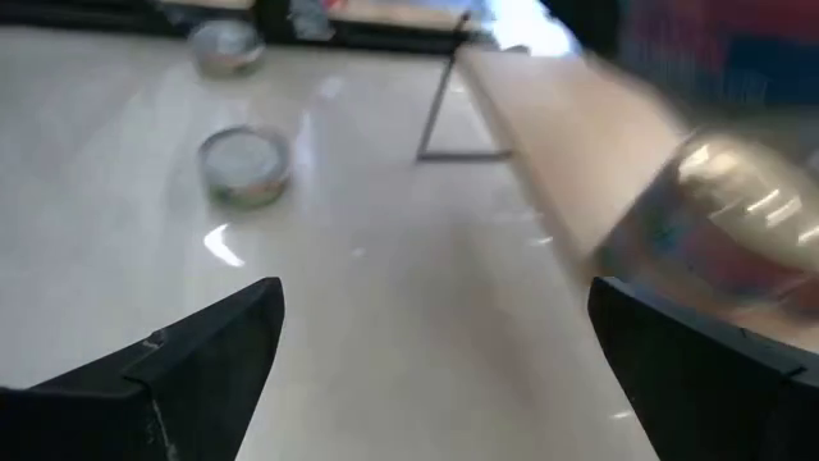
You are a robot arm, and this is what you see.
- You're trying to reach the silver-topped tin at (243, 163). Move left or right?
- For the silver-topped tin at (243, 163), it's left.
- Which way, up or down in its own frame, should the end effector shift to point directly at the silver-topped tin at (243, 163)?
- You'd move down.
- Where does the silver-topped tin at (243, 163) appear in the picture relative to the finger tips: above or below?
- The silver-topped tin at (243, 163) appears above the finger tips in the picture.
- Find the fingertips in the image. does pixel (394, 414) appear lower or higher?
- Pixel (394, 414) is lower in the image.
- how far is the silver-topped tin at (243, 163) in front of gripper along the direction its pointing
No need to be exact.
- Approximately 31 centimetres.
